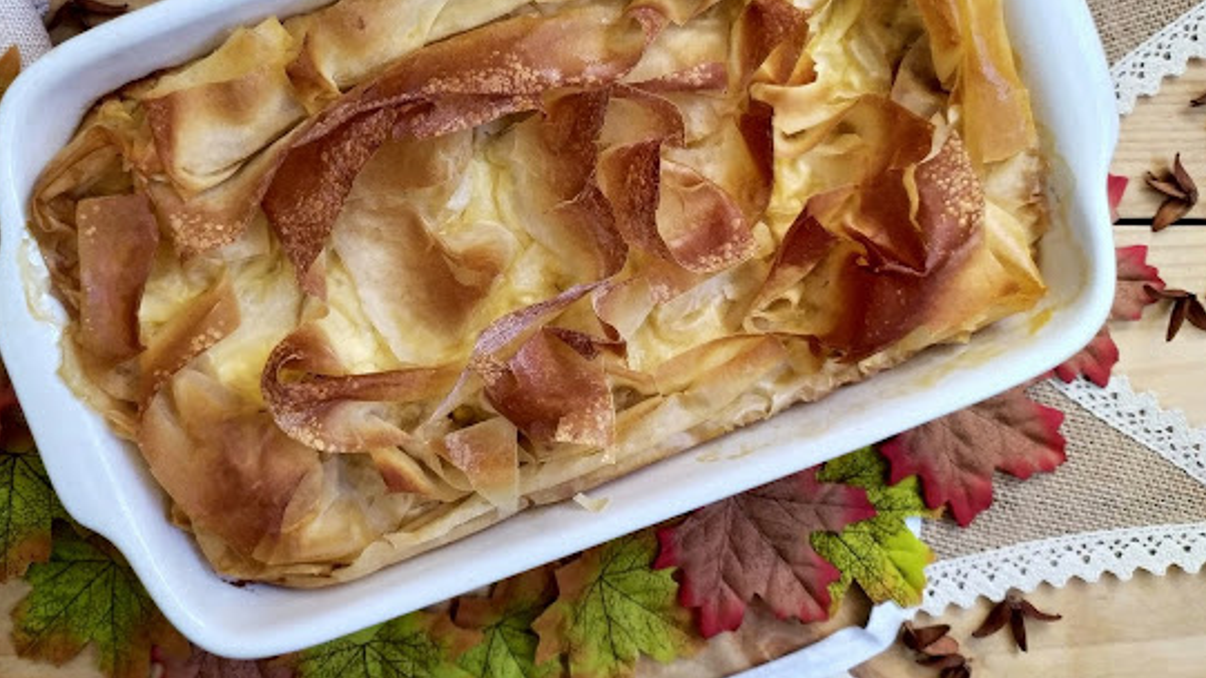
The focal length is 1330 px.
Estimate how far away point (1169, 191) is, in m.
0.50
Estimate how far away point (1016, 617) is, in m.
0.50
